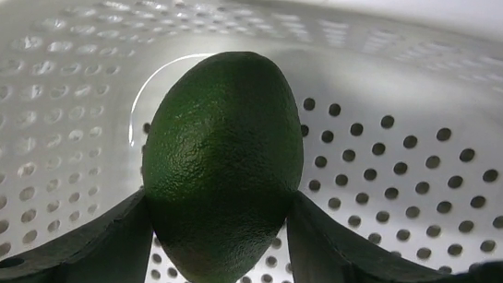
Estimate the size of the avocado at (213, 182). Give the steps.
Actual span ≈ 8.6 cm
Edges: (179, 270), (263, 56)
Span in the image = √((263 - 179)² + (270 - 56)²) = 230 px
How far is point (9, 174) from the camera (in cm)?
14.0
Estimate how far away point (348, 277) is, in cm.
6.6
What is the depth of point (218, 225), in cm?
12.1
